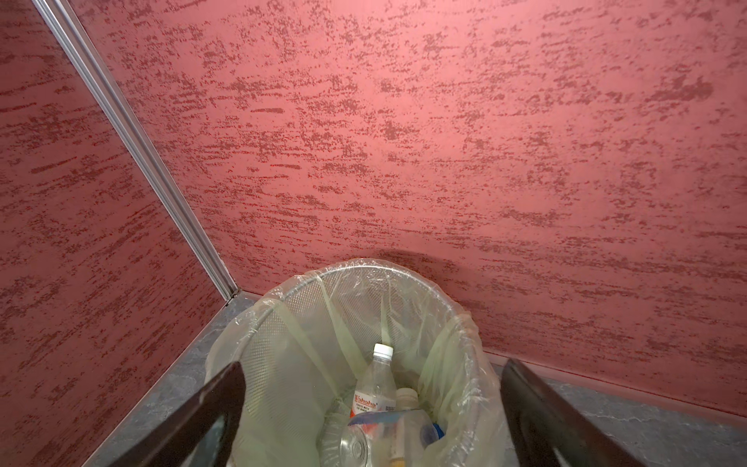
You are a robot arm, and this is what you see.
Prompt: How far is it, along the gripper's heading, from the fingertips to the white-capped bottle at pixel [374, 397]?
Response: 0.183 metres

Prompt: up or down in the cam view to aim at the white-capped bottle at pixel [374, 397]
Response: down

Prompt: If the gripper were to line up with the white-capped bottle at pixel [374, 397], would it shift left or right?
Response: right

